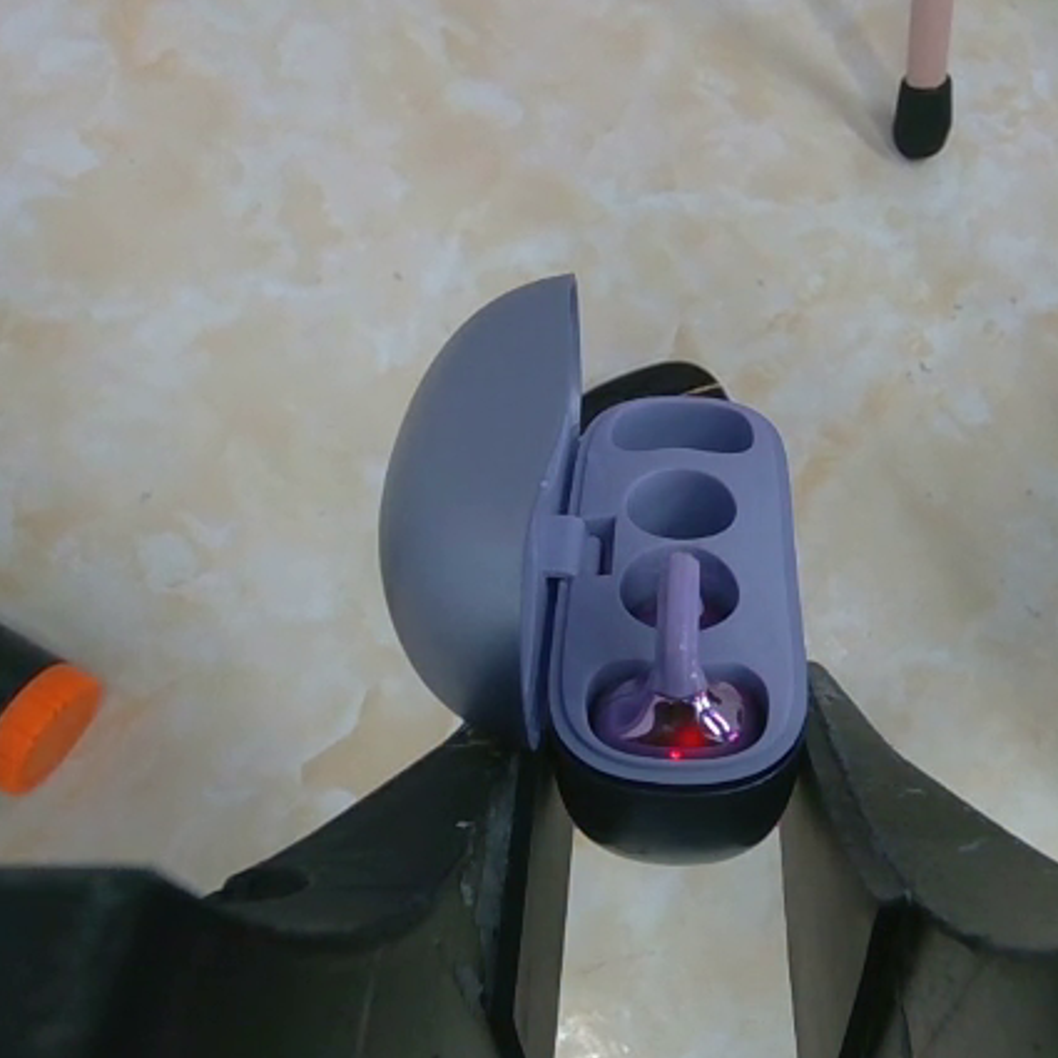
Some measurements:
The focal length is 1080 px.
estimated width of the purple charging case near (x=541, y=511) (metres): 0.05
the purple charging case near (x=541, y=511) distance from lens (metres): 0.11
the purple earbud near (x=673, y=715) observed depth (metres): 0.11
